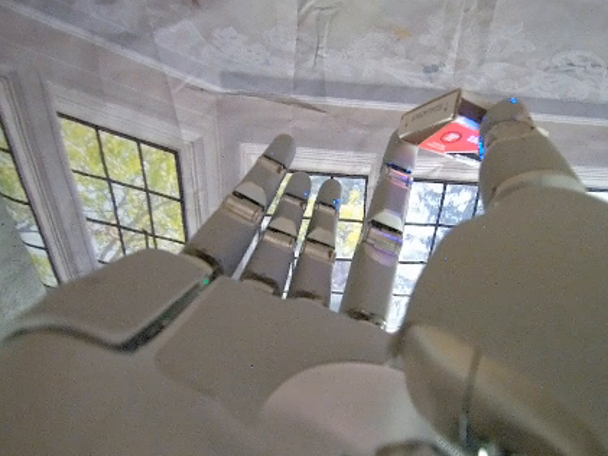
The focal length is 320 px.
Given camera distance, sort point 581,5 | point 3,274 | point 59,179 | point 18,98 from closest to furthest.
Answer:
point 581,5
point 18,98
point 59,179
point 3,274

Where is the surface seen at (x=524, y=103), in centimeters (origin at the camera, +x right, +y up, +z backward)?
(31.6, 16.4, -43.2)

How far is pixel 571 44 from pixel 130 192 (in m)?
0.66

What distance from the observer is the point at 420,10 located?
0.41 meters

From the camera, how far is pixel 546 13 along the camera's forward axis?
40.2 centimetres

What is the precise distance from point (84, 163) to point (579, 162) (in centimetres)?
73.9

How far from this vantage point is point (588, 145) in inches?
17.65

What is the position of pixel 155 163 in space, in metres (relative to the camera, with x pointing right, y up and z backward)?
(-0.212, 0.086, -0.484)

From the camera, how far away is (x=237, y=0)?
40.7cm

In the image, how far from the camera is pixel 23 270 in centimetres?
73.6

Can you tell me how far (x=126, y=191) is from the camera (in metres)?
0.51

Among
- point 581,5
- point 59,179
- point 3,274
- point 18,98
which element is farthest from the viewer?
point 3,274

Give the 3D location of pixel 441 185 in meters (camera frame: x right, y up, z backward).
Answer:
(0.211, 0.060, -0.474)

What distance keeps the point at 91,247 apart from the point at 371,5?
21.28 inches

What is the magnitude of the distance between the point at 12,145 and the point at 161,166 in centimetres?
22.0

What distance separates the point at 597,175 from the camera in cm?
46.2

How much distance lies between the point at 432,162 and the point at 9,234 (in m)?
0.82

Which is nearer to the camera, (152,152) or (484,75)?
(484,75)

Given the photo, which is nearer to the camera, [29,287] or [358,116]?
[358,116]

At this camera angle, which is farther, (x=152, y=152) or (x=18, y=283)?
(x=18, y=283)

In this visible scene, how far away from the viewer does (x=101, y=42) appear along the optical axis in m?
0.43

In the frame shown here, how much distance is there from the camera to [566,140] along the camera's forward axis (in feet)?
1.47

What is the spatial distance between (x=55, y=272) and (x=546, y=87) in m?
0.83
